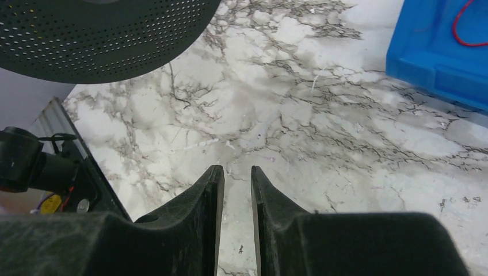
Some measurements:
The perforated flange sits 0.15 metres from the gripper's fingertips.
